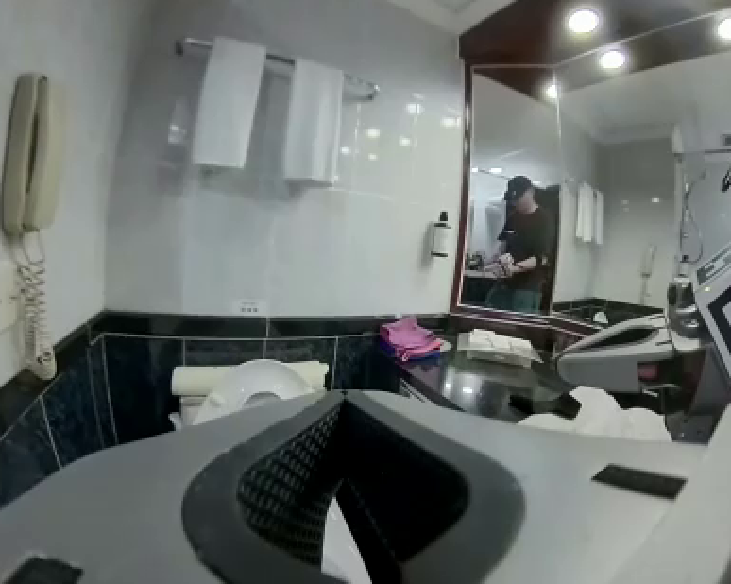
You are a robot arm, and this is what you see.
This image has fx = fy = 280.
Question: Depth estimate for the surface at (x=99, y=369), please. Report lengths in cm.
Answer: about 57.8 cm

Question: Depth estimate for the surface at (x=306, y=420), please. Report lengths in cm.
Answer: about 9.2 cm

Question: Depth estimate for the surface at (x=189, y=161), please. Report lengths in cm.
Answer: about 62.2 cm

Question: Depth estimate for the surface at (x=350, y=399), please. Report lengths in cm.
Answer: about 10.5 cm

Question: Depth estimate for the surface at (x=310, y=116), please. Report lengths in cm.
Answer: about 66.1 cm

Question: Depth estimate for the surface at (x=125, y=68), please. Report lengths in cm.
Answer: about 42.8 cm

